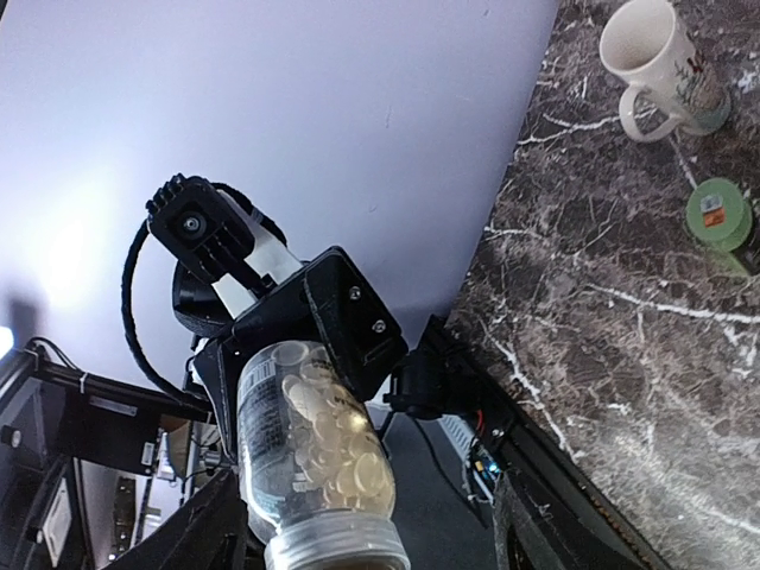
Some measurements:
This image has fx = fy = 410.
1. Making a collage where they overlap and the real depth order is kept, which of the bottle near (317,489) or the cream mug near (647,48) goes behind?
the cream mug
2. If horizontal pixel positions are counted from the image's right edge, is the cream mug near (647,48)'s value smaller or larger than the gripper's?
smaller
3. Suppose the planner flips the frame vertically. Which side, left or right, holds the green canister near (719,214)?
right
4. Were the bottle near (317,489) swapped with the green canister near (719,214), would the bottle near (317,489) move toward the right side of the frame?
yes
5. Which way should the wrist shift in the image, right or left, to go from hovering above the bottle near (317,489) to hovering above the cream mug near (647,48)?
right
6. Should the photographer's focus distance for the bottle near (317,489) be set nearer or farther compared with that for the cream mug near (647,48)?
nearer
